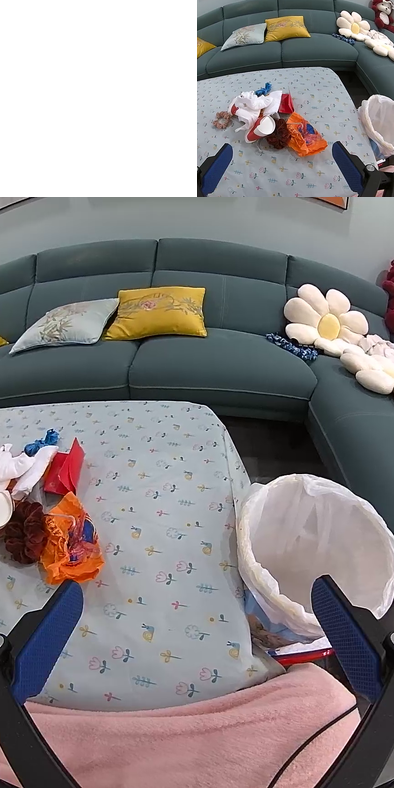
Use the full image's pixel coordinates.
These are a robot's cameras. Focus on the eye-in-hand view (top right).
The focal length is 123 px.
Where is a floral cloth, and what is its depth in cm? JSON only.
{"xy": [291, 175], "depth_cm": 27.5}
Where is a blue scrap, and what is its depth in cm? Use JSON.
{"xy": [264, 89], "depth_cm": 47.8}
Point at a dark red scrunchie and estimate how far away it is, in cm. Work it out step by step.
Pixel: (279, 137)
Edge pixels: (273, 147), (286, 121)
Size in pixels = √((286 - 273)² + (147 - 121)²) = 29 px
Physical size ≈ 8.1 cm
Depth = focal length × physical size / size in pixels = 123 × 8.1 / 29 = 34.4 cm
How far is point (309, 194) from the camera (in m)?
0.235
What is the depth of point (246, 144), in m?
0.343
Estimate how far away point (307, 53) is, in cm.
89.4
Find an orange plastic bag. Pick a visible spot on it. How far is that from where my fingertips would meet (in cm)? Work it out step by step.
Where the fingertips would meet: pixel (281, 139), depth ≈ 13.1 cm
Orange plastic bag: pixel (306, 137), depth ≈ 33.3 cm
Ahead = object depth - fingertip depth = 33.3 - 13.1 = 20.2 cm
Right of the fingertips ≈ 7.0 cm
Down from the fingertips ≈ 4.9 cm
Total distance = √(ahead² + right² + down²) = √(20.2² + 7.0² + 4.9²) = 21.9 cm
